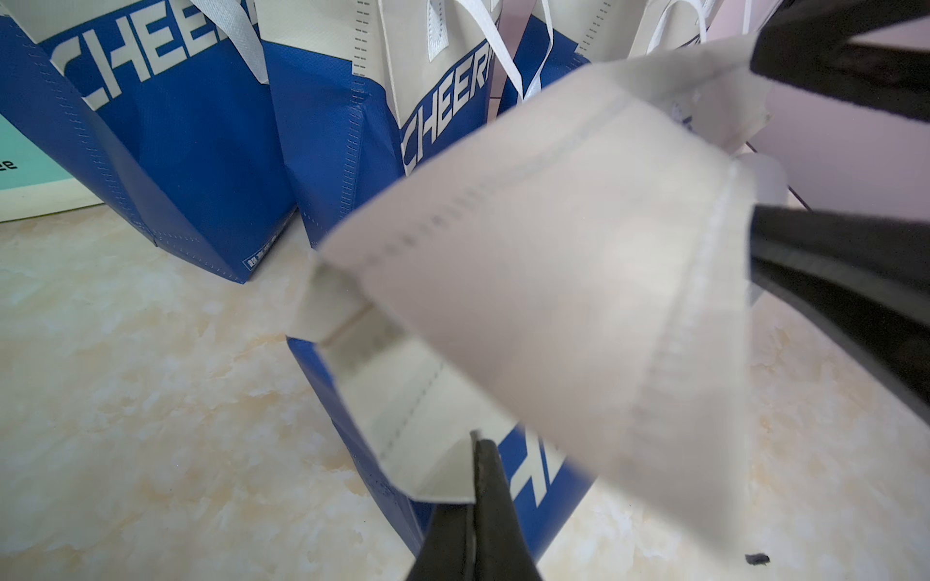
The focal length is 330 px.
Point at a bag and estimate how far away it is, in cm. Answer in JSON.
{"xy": [379, 71], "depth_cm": 15.5}
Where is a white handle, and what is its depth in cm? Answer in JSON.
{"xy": [240, 25], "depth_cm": 18.0}
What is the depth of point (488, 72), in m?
0.241
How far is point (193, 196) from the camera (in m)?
0.204
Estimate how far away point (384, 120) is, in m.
0.170
